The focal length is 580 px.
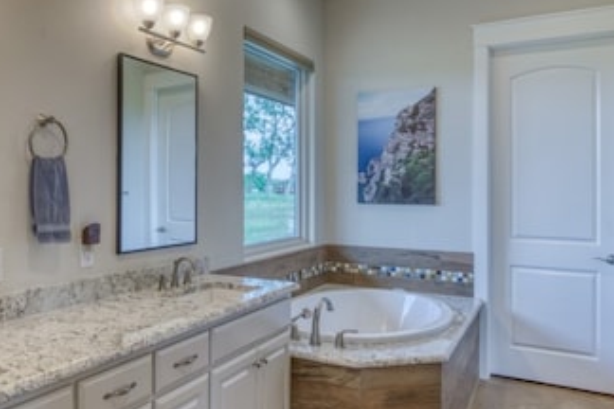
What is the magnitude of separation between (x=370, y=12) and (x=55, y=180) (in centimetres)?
310

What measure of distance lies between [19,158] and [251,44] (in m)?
1.96

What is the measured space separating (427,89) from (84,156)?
9.11 feet

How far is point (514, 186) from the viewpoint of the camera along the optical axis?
13.7 ft

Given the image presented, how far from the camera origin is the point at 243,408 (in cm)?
232

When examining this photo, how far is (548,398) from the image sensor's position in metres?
3.92

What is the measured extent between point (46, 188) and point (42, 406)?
0.83 m

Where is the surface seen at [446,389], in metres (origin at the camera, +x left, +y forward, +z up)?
(-0.63, 2.95, -0.87)

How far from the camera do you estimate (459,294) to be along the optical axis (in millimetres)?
4230

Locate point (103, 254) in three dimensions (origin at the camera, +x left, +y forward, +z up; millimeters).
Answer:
(819, 2247, -203)

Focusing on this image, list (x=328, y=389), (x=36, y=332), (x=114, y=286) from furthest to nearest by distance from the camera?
(x=328, y=389) > (x=114, y=286) > (x=36, y=332)

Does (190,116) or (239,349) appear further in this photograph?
(190,116)

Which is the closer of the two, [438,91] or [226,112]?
[226,112]

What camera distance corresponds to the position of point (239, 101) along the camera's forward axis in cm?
330

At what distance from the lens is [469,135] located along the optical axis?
4192 mm

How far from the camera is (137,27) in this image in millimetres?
2414

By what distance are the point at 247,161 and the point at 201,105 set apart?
65cm

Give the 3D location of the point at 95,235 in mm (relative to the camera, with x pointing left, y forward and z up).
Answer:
(814, 2148, -122)

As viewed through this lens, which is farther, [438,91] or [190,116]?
[438,91]

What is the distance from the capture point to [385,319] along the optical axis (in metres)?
4.17

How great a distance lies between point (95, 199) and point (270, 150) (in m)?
1.77

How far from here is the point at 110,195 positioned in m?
2.29

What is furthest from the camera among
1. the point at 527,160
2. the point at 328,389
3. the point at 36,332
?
the point at 527,160
